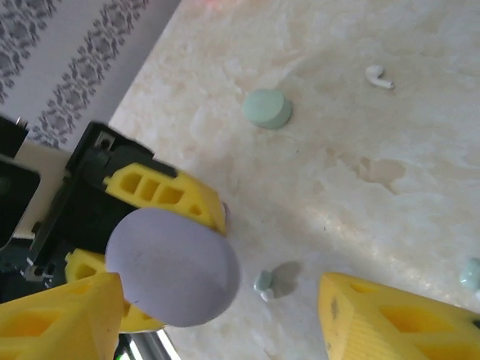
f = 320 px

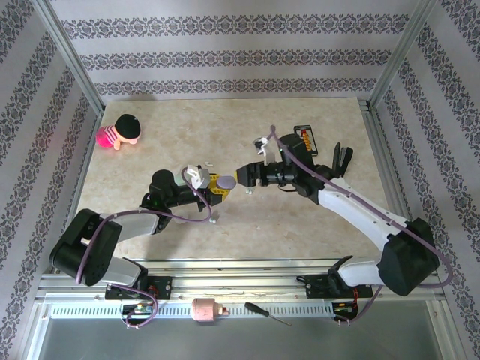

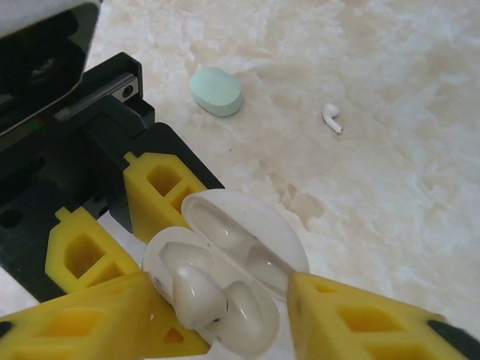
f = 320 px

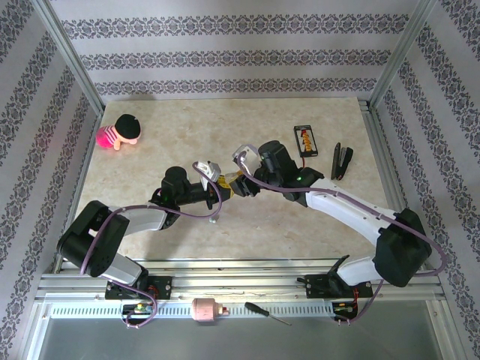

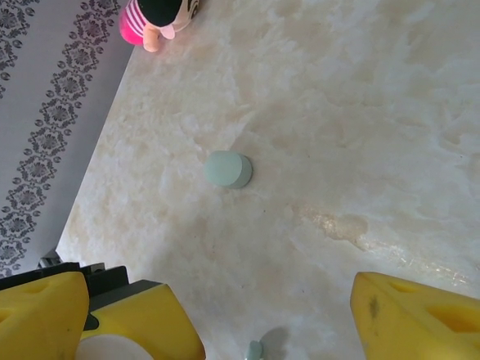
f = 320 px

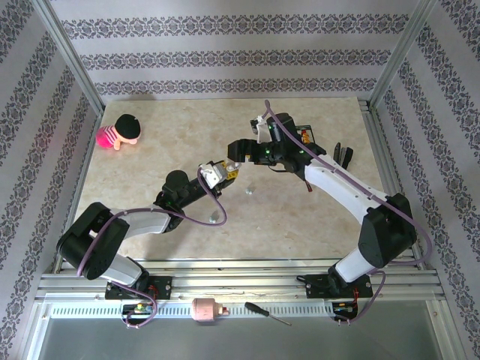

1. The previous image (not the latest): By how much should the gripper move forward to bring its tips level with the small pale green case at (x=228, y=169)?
~0.255 m
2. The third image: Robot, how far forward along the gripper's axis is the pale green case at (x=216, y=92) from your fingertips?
~0.258 m
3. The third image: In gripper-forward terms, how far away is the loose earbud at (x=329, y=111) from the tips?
~0.242 m
